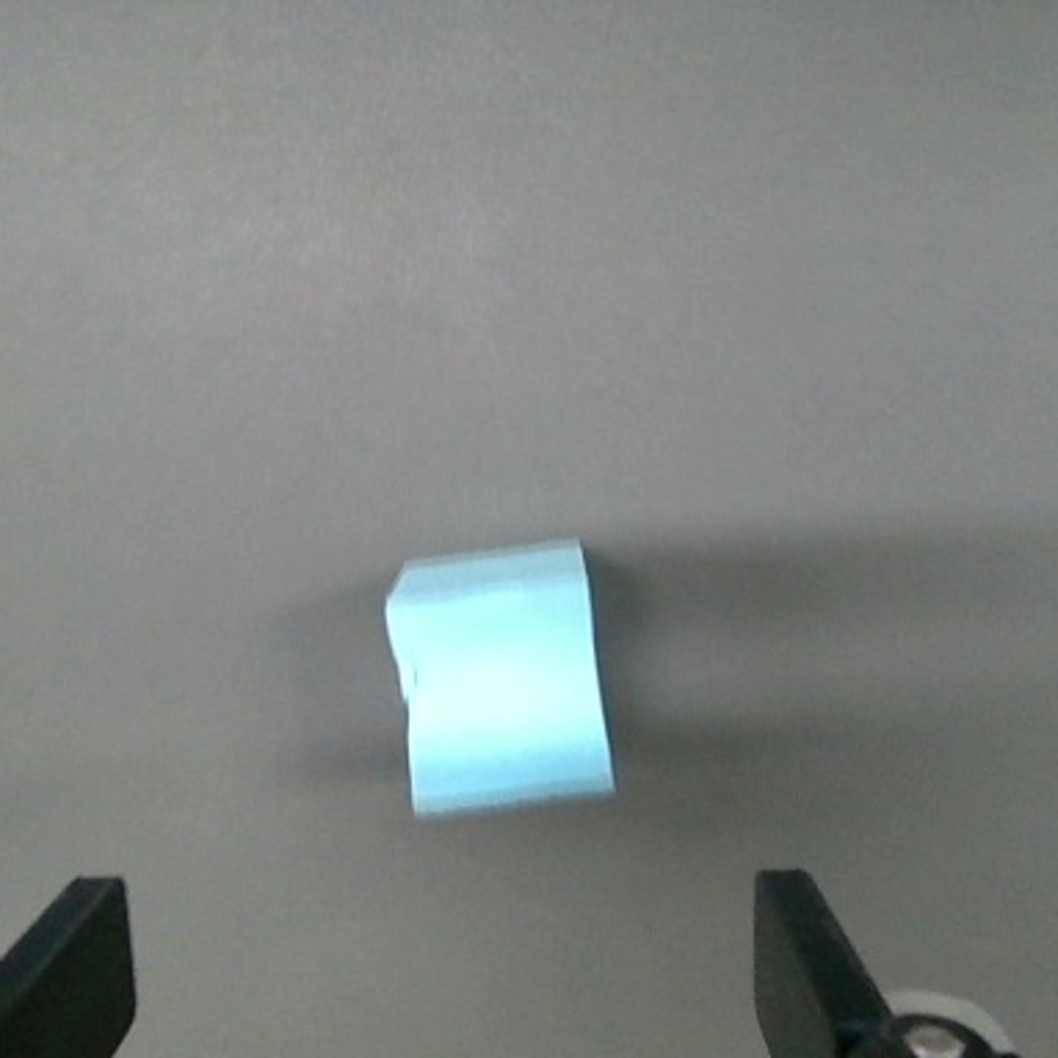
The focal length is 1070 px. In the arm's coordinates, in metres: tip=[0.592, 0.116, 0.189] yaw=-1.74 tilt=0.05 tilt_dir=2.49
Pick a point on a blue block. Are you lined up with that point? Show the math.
Blue block: pixel (490, 631)
Spot straight below the gripper: (487, 704)
Gap right in the picture ≈ 0.001 m
Gap up in the picture ≈ 0.020 m
Picture right, in the arm's axes = (cos(yaw), sin(yaw)) = (cos(-1.74), sin(-1.74)) = (-0.168, -0.986)
Picture up, in the arm's axes = (-sin(yaw), cos(yaw)) = (0.986, -0.168)
Move = gap right × picture right + gap up × picture up = 0.001 × (-0.168, -0.986) + 0.020 × (0.986, -0.168) = (0.020, -0.004) m
Goal = tip + move = (0.592, 0.116) + (0.020, -0.004) = (0.612, 0.112) m
Length of the move = √(0.020² + (-0.004)²) = 0.02040 m
Lined up (within 0.02 m)? 0.02040 ≥ 0.02, so no
